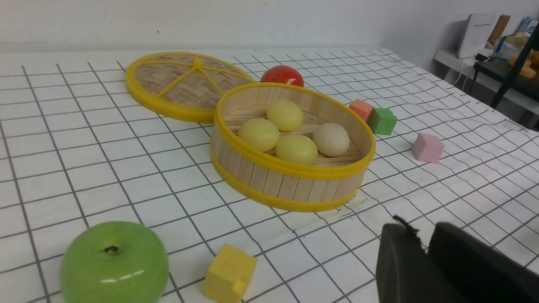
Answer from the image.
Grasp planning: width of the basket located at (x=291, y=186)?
20 cm
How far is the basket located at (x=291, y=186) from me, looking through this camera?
44 cm
